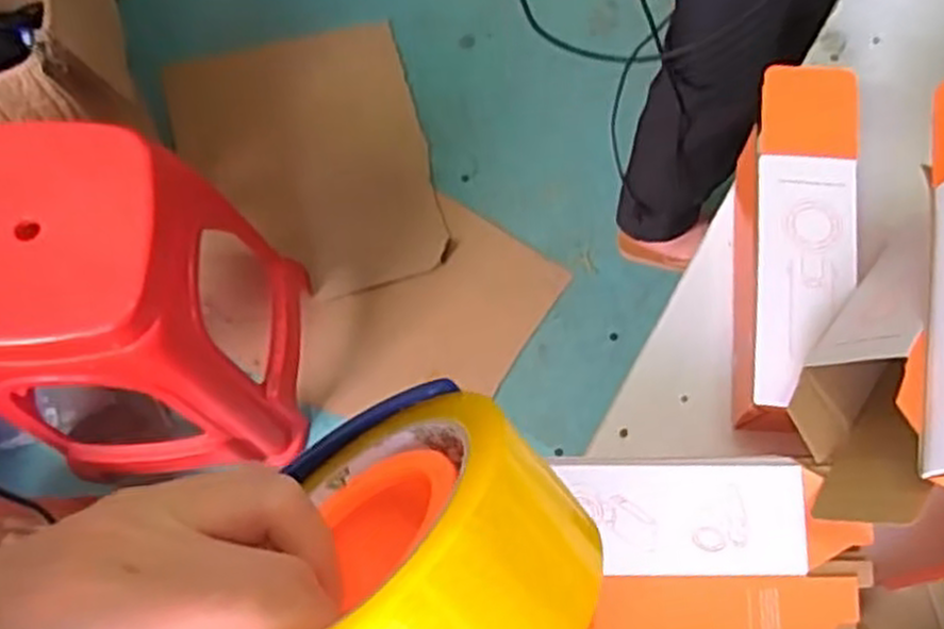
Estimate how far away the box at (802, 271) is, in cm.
55.3
